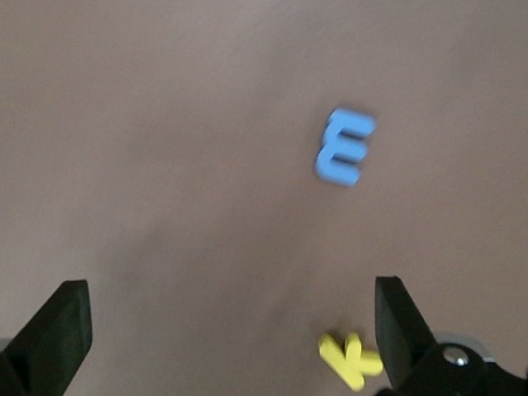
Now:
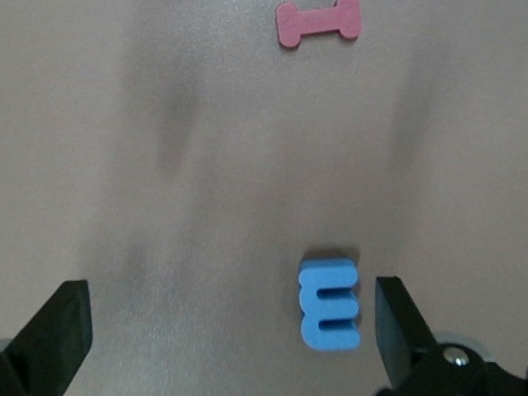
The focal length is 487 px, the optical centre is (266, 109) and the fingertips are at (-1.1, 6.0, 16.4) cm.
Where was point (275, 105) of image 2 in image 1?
out of view
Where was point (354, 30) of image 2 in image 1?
out of view
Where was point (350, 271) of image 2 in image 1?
[367, 125]
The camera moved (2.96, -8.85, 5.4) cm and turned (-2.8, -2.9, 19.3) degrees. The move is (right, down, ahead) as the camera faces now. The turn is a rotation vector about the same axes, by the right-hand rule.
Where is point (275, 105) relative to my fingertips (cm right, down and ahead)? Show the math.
In image 1: out of view, so can't triangulate
Depth: about 19.5 cm
Right of the camera = (x - centre x) * depth / focal length = (275 - 266) * 19.5 / 487 = 0.4 cm
Down from the camera = (y - centre y) * depth / focal length = (105 - 109) * 19.5 / 487 = -0.2 cm
Offset = (right, down, depth) - fingertips = (0.4, -0.2, 19.5) - (-1.1, 6.0, 16.4) = (1.5, -6.2, 3.1) cm
Is that point where the fingertips would close? no
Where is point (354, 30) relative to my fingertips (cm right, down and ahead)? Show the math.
In image 1: out of view, so can't triangulate
Depth: about 18.5 cm
Right of the camera = (x - centre x) * depth / focal length = (354 - 266) * 18.5 / 487 = 3.3 cm
Down from the camera = (y - centre y) * depth / focal length = (30 - 109) * 18.5 / 487 = -3.0 cm
Offset = (right, down, depth) - fingertips = (3.3, -3.0, 18.5) - (-1.1, 6.0, 16.4) = (4.4, -9.0, 2.1) cm
Is that point where the fingertips would close? no
